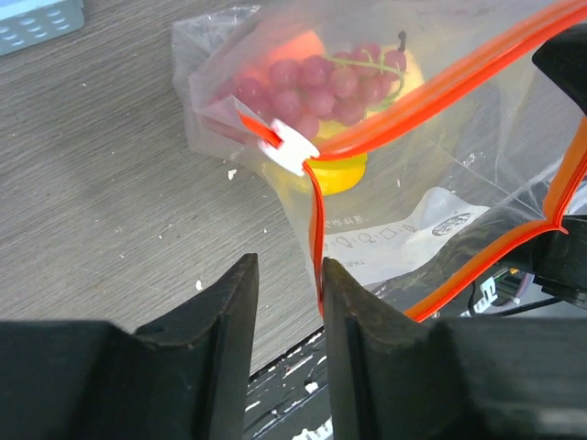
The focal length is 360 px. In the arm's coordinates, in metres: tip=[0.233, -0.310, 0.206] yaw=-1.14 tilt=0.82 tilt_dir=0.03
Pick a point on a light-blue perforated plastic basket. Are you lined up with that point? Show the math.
Light-blue perforated plastic basket: at (29, 22)
Going straight down, the gripper lands at: (208, 211)
Error right in the image: about -0.112 m
Error up in the image: about 0.121 m
Image right, in the arm's axes = (cos(yaw), sin(yaw)) = (cos(-1.14), sin(-1.14)) = (0.418, -0.909)
Image up, in the arm's axes = (-sin(yaw), cos(yaw)) = (0.909, 0.418)
Move = error right * image right + error up * image up = -0.112 * (0.418, -0.909) + 0.121 * (0.909, 0.418) = (0.063, 0.152) m
Target = tip + move = (0.233, -0.310) + (0.063, 0.152) = (0.296, -0.158) m
Length of the move = sqrt(0.063^2 + 0.152^2) = 0.165 m
Lined up (within 0.02 m)? 0.165 >= 0.02, so no
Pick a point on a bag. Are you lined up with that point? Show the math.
Bag: at (473, 160)
Going straight down, the gripper lands at: (208, 211)
Error right in the image: about 0.307 m
Error up in the image: about 0.052 m
Image right, in the arm's axes = (cos(yaw), sin(yaw)) = (cos(-1.14), sin(-1.14)) = (0.418, -0.909)
Image up, in the arm's axes = (-sin(yaw), cos(yaw)) = (0.909, 0.418)
Move = error right * image right + error up * image up = 0.307 * (0.418, -0.909) + 0.052 * (0.909, 0.418) = (0.176, -0.257) m
Target = tip + move = (0.233, -0.310) + (0.176, -0.257) = (0.409, -0.567) m
Length of the move = sqrt(0.176^2 + (-0.257)^2) = 0.311 m
Lined up (within 0.02 m)? 0.311 >= 0.02, so no
